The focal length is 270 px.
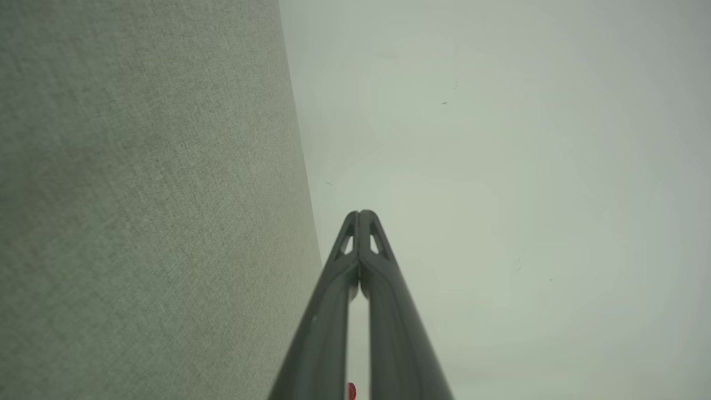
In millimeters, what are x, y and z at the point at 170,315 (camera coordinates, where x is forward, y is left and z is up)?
(156, 112, -63)

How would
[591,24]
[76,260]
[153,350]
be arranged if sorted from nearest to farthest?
[76,260]
[153,350]
[591,24]

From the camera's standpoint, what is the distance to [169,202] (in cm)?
15.3

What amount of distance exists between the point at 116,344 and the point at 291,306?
253mm

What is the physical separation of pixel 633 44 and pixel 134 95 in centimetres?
65.2

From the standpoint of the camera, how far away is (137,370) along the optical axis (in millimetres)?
134

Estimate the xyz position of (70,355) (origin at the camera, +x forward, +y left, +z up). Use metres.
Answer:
(0.104, 0.122, -0.061)

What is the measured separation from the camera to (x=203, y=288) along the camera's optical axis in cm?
18.3

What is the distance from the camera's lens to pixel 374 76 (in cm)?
46.5

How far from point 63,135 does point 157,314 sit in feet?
0.330

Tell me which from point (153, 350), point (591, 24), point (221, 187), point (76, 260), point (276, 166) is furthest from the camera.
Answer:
point (591, 24)

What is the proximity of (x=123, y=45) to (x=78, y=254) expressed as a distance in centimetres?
10.0

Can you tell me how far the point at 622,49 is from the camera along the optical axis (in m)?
0.402

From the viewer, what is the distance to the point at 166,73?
0.147m

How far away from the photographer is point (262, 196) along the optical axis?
0.906 feet

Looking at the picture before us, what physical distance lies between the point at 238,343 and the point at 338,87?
0.427 metres

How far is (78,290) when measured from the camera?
10.7 centimetres

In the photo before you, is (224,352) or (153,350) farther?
(224,352)

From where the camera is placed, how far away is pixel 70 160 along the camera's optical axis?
102 millimetres

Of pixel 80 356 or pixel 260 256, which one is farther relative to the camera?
pixel 260 256

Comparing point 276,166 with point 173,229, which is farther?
point 276,166

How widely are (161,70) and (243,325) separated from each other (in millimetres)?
203

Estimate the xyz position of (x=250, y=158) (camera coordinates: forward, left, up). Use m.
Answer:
(0.249, 0.100, 0.049)
